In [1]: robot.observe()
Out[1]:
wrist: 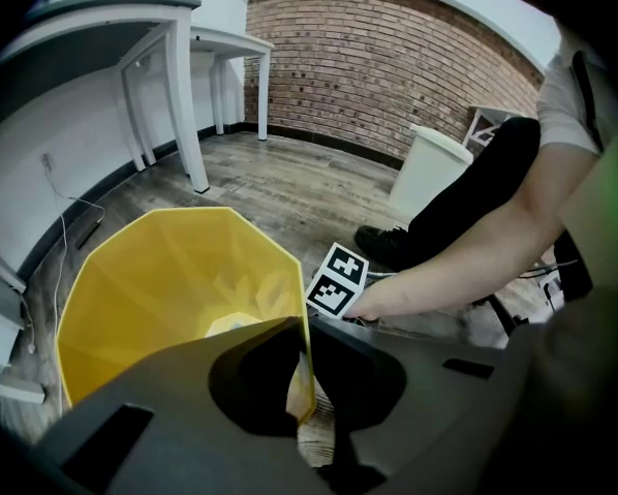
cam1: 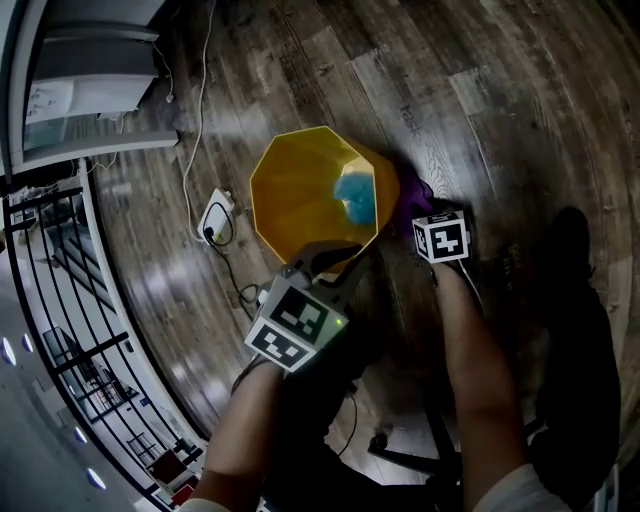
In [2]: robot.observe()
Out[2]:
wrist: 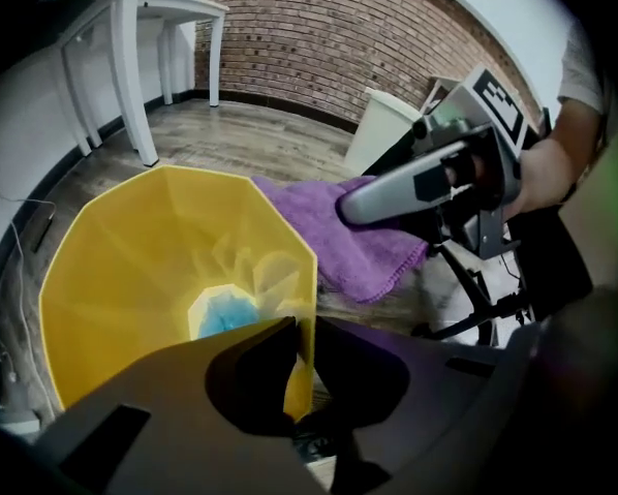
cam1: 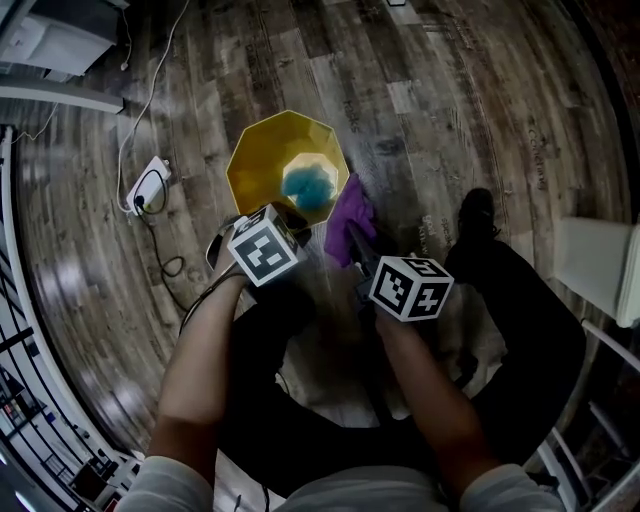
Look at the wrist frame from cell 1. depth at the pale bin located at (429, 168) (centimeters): 55.7
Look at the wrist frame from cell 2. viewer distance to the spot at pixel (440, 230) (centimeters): 13.7
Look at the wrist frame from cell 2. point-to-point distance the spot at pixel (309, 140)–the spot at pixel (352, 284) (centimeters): 100.2
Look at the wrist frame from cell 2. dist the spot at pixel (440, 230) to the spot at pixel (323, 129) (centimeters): 123.2
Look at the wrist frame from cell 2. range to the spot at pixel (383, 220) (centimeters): 10.6
